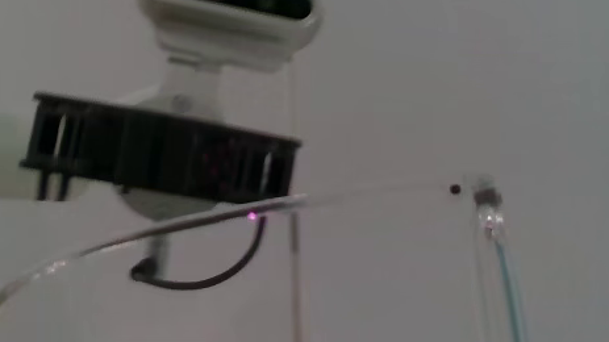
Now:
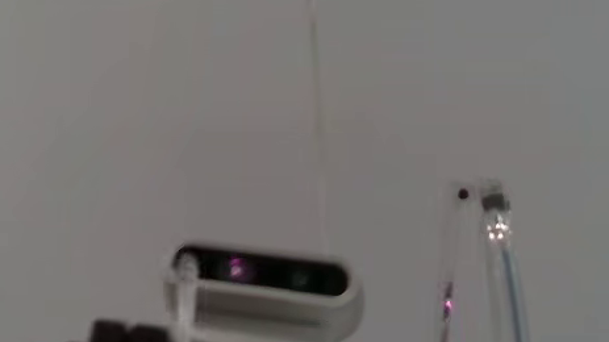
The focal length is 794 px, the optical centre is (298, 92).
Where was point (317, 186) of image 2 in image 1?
out of view
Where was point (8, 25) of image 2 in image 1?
out of view
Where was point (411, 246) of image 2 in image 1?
out of view
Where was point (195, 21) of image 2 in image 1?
out of view
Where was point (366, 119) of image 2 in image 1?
out of view
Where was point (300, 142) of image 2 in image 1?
out of view
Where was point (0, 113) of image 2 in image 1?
out of view
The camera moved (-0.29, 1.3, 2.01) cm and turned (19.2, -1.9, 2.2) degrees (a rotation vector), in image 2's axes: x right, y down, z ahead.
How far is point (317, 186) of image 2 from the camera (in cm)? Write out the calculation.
Same point in image 1: out of view, so can't triangulate
Estimated depth ≈ 74.4 cm
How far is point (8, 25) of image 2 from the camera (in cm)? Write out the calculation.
Same point in image 1: out of view, so can't triangulate
Estimated depth ≈ 79.8 cm
